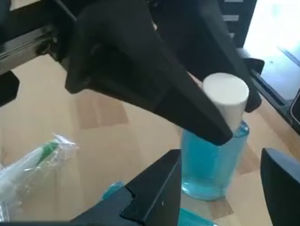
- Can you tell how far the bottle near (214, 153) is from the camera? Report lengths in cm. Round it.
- 16 cm.
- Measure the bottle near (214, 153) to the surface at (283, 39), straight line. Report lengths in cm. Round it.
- 239 cm.
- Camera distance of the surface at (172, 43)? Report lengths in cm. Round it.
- 17 cm.
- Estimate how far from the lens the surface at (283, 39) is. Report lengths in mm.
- 2214 mm.
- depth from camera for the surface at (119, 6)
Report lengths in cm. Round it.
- 11 cm.
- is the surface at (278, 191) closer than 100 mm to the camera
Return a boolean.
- True
